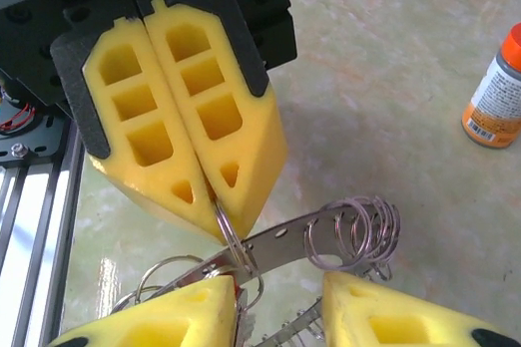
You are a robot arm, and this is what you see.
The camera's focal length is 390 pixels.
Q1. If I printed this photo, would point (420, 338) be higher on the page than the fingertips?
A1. no

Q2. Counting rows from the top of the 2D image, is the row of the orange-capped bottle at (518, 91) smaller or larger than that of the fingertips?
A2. smaller

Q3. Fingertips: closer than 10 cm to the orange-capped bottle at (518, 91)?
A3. no

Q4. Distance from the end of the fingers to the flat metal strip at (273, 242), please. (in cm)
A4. around 2.0 cm

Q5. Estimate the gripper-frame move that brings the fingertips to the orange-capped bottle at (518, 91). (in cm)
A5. right 20.1 cm, down 2.4 cm and forward 23.5 cm

